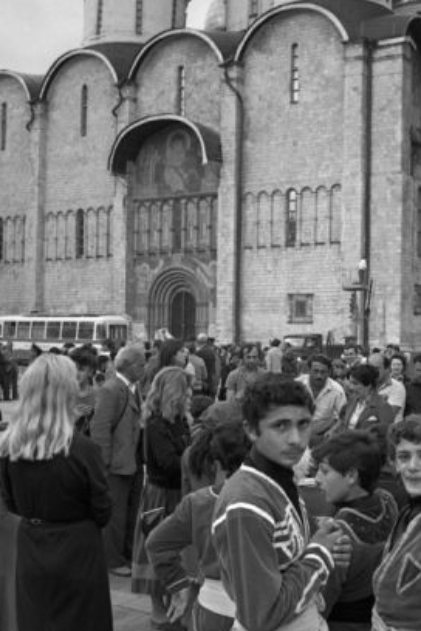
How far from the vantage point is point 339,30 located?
26776 mm

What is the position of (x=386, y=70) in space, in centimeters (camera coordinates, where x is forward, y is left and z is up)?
(2626, -568, 792)

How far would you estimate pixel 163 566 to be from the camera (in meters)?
3.68

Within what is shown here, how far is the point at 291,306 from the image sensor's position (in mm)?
27863

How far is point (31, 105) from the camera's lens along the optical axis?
35216 mm

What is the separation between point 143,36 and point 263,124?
10.4 meters

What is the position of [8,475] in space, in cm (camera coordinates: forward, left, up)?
(369, 90, -71)

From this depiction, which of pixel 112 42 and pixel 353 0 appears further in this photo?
pixel 112 42

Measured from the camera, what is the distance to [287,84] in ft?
92.7

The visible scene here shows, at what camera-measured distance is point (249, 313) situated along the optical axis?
28832mm

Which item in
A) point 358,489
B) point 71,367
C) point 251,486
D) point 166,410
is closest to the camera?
point 251,486

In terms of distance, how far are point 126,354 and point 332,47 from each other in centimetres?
2320

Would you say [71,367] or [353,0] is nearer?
[71,367]

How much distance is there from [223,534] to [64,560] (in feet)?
4.71

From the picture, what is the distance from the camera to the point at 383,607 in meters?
2.82

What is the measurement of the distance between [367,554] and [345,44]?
25778 millimetres

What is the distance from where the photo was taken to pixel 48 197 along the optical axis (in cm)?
3504

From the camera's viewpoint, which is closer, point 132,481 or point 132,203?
point 132,481

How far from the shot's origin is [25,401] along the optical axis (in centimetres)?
363

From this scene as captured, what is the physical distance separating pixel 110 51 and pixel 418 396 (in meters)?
31.5

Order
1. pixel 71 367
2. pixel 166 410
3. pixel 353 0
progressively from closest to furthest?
pixel 71 367, pixel 166 410, pixel 353 0

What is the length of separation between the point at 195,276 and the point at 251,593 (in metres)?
28.4

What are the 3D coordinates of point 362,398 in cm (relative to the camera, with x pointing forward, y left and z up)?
(703, -133, -72)
